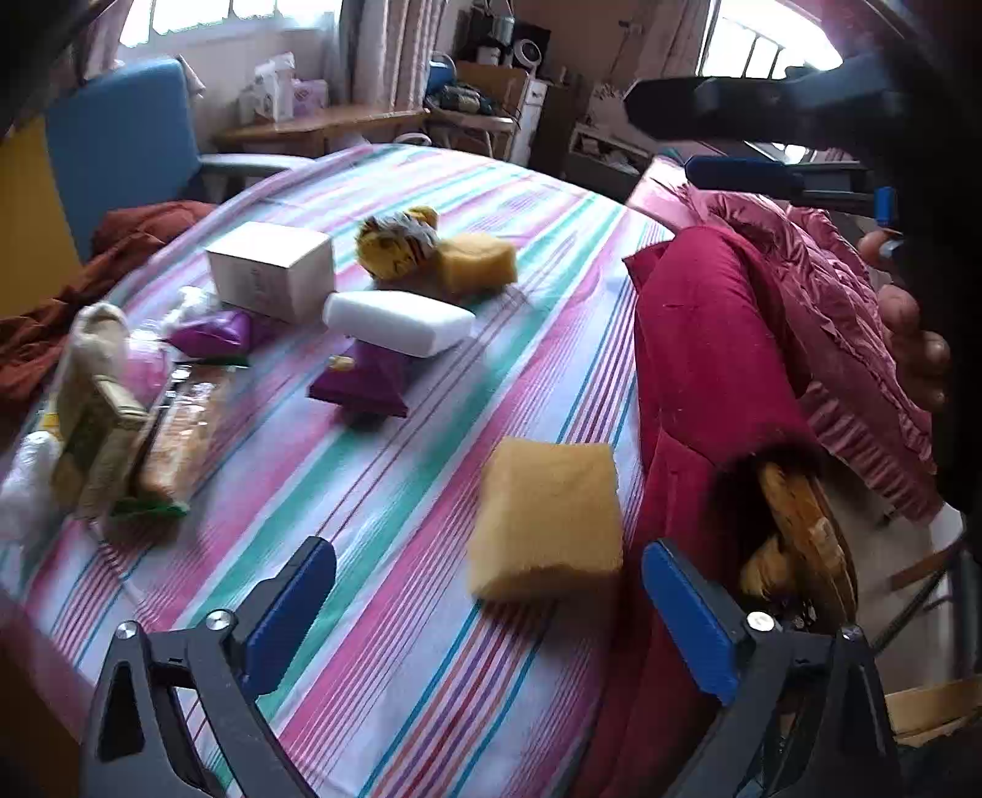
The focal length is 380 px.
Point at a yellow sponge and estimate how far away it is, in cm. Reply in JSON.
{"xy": [547, 527], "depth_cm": 14.2}
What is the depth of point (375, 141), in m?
0.875
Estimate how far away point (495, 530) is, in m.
0.141
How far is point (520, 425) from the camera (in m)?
0.217
